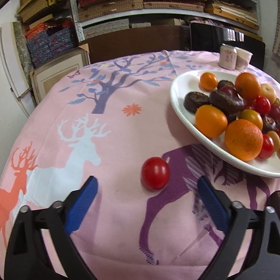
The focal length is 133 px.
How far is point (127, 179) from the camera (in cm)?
13.6
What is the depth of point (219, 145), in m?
0.141
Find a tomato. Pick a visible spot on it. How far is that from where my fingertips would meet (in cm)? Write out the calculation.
Where the fingertips would meet: pixel (146, 176), depth ~ 13.1 cm
Tomato: pixel (156, 173), depth ~ 11.5 cm
Forward = object depth - fingertip depth = 11.5 - 13.1 = -1.6 cm
Right of the fingertips ~ 0.8 cm
Down from the fingertips ~ -0.7 cm
Straight-line distance = sqrt(forward**2 + right**2 + down**2) = sqrt((-1.6)**2 + 0.8**2 + (-0.7)**2) = 1.9 cm
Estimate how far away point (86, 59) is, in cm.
85.2
